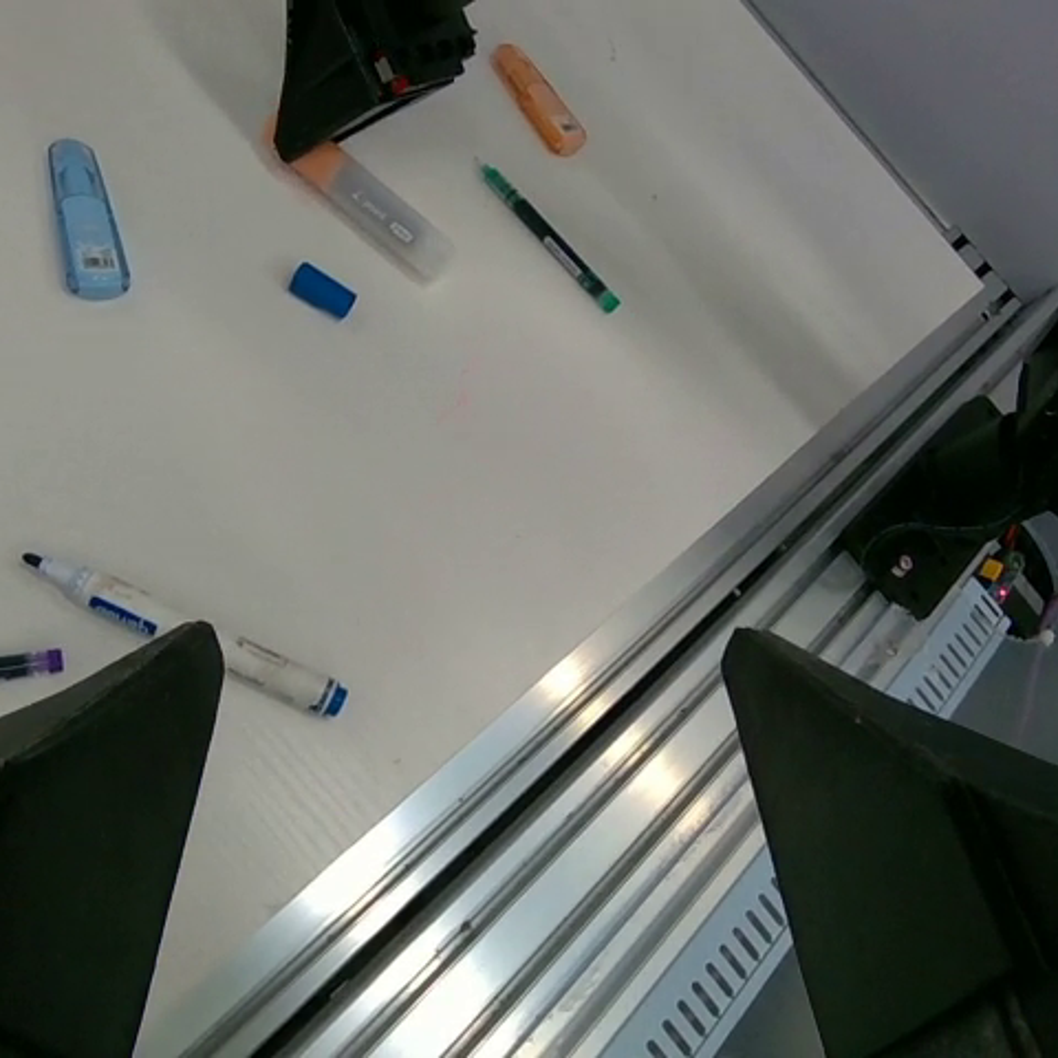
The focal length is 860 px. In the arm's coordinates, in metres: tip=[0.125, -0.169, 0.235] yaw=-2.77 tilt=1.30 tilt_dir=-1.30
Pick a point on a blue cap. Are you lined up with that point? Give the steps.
Blue cap: pixel (309, 285)
Where the gripper would land if lowered vertically: (278, 794)
Error right in the image ≈ -0.014 m, after correcting for the viewing angle (in raw pixels, the point is right of the landing spot)
Error up in the image ≈ 0.243 m
Image right, in the arm's axes = (cos(yaw), sin(yaw)) = (cos(-2.77), sin(-2.77)) = (-0.932, -0.363)
Image up, in the arm's axes = (-sin(yaw), cos(yaw)) = (0.363, -0.932)
Move = error right × image right + error up × image up = -0.014 × (-0.932, -0.363) + 0.243 × (0.363, -0.932) = (0.101, -0.221) m
Goal = tip + move = (0.125, -0.169) + (0.101, -0.221) = (0.226, -0.390) m
Length of the move = √(0.101² + (-0.221)²) = 0.243 m
Lined up (within 0.02 m)? 0.243 ≥ 0.02, so no
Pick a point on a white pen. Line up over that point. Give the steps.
White pen: pixel (100, 594)
Where the gripper would land if lowered vertically: (278, 794)
Error right in the image ≈ -0.079 m
Error up in the image ≈ 0.072 m
Image right, in the arm's axes = (cos(yaw), sin(yaw)) = (cos(-2.77), sin(-2.77)) = (-0.932, -0.363)
Image up, in the arm's axes = (-sin(yaw), cos(yaw)) = (0.363, -0.932)
Move = error right × image right + error up × image up = -0.079 × (-0.932, -0.363) + 0.072 × (0.363, -0.932) = (0.100, -0.038) m
Goal = tip + move = (0.125, -0.169) + (0.100, -0.038) = (0.225, -0.207) m
Length of the move = √(0.100² + (-0.038)²) = 0.107 m
Already lined up (within 0.02 m)? 0.107 ≥ 0.02, so no
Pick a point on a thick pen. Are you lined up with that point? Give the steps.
Thick pen: pixel (530, 219)
Where the gripper would land if lowered vertically: (278, 794)
Error right in the image ≈ 0.109 m
Error up in the image ≈ 0.334 m
Image right, in the arm's axes = (cos(yaw), sin(yaw)) = (cos(-2.77), sin(-2.77)) = (-0.932, -0.363)
Image up, in the arm's axes = (-sin(yaw), cos(yaw)) = (0.363, -0.932)
Move = error right × image right + error up × image up = 0.109 × (-0.932, -0.363) + 0.334 × (0.363, -0.932) = (0.020, -0.351) m
Goal = tip + move = (0.125, -0.169) + (0.020, -0.351) = (0.145, -0.520) m
Length of the move = √(0.020² + (-0.351)²) = 0.352 m
Lined up (within 0.02 m)? 0.352 ≥ 0.02, so no
